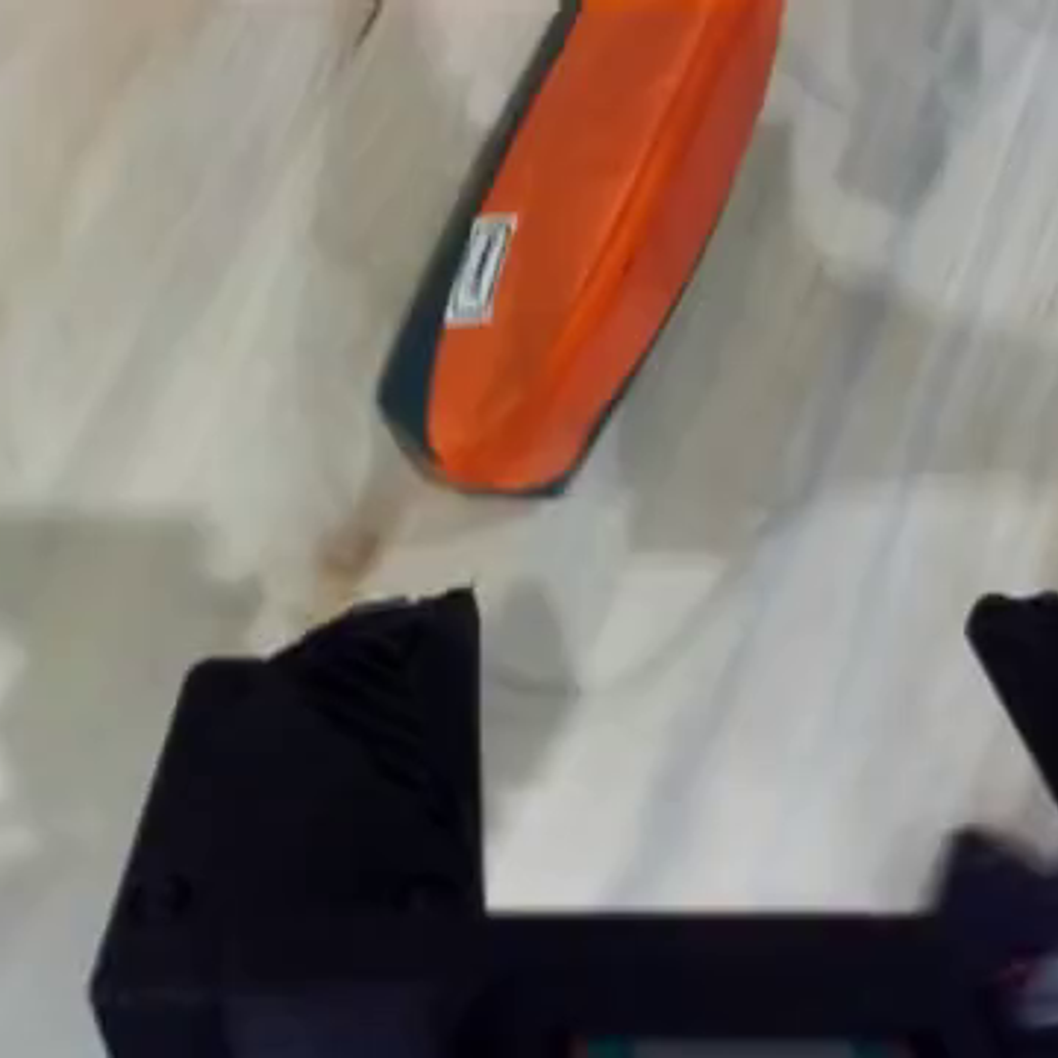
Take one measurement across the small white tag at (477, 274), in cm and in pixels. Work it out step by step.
Actual size ~ 4.0 cm
Opposite edges: (463, 328), (495, 212)
Size in pixels = sqrt((495 - 463)**2 + (328 - 212)**2) = 120 px
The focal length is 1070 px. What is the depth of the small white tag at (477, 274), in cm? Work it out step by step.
Depth = focal length * actual size / size in pixels = 1070 * 4.0 / 120 = 35.7 cm
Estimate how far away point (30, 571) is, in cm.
33.0
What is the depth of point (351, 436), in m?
0.374
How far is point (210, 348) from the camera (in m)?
0.358
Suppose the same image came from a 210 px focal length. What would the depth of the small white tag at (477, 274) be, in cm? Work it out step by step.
Depth = focal length * actual size / size in pixels = 210 * 4.0 / 120 = 7.0 cm
